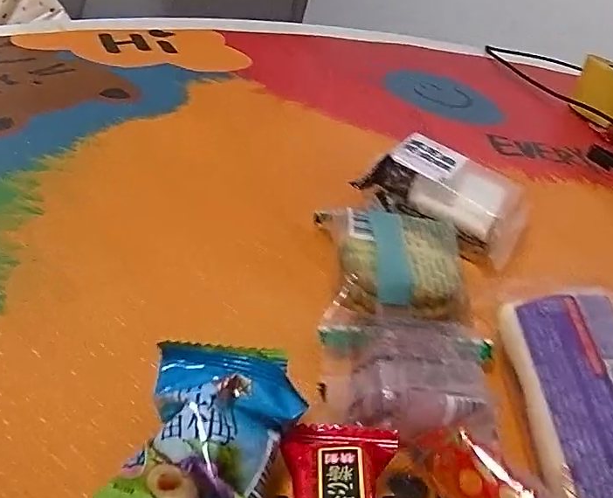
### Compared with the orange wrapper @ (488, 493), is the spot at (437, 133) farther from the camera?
Yes.

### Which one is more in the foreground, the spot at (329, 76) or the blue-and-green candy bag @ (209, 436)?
The blue-and-green candy bag @ (209, 436).

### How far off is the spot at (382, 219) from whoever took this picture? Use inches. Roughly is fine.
10in.

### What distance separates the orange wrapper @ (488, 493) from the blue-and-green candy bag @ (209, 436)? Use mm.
77mm.

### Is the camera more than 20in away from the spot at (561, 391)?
No.

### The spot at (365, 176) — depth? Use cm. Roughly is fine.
29cm.

